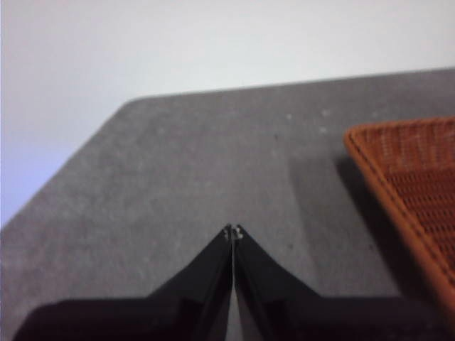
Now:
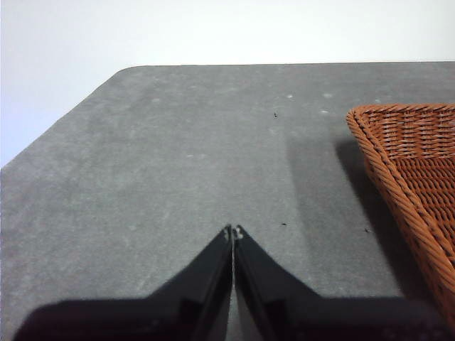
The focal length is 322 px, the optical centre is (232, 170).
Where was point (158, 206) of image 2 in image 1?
[170, 236]
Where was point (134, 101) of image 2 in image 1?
[140, 132]
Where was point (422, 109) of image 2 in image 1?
[416, 123]
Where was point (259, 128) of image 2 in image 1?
[261, 151]
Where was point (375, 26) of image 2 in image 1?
[367, 41]
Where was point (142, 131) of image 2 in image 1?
[150, 162]
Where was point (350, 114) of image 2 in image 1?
[346, 135]
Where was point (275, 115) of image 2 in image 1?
[276, 136]
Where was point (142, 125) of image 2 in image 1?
[149, 156]
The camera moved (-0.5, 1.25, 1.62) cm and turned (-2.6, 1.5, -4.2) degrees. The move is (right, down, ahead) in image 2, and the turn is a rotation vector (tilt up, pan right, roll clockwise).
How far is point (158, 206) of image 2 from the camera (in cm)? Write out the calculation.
Same point in image 1: (170, 236)
Lens distortion: small
Without the rotation = (170, 236) rotated by (2.6, -1.5, 4.2) degrees = (158, 216)
Disparity in y = 216 - 206 = 10 px
Pixels from centre = 216 - 170 = 46 px
Depth = (focal length * move down - pixels from centre * move ahead) / disparity = (322 * 1.25 - 46 * 1.62) / 10 = (402.5 - 74.52) / 10 = 327.98 / 10 = 32.8 cm
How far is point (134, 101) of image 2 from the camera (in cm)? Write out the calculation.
Same point in image 1: (140, 132)
Lens distortion: small
Without the rotation = (140, 132) rotated by (2.6, -1.5, 4.2) degrees = (134, 110)
Disparity in y = 110 - 101 = 9 px, too small to triangulate
Depth by eye ≈ 56.3 cm
